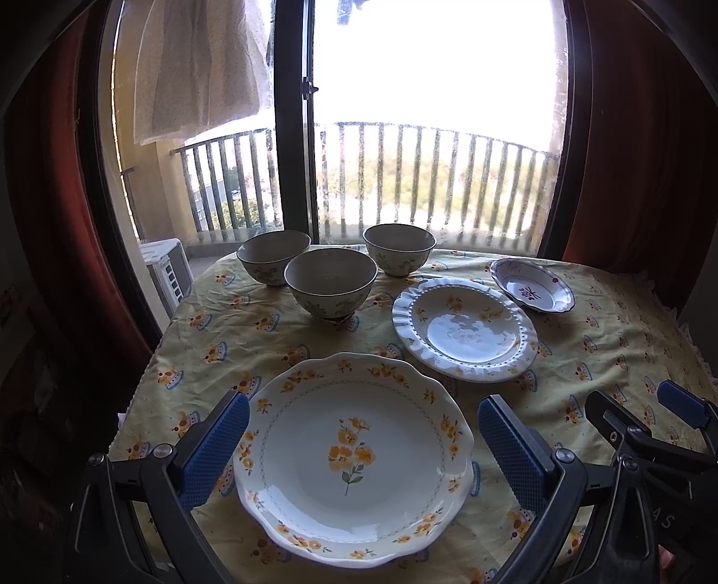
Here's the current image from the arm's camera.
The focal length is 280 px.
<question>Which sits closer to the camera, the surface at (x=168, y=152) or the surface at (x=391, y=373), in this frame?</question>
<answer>the surface at (x=391, y=373)</answer>
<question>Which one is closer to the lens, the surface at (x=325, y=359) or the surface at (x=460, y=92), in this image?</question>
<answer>the surface at (x=325, y=359)</answer>
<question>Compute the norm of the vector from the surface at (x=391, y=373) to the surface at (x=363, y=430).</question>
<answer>6.7cm</answer>
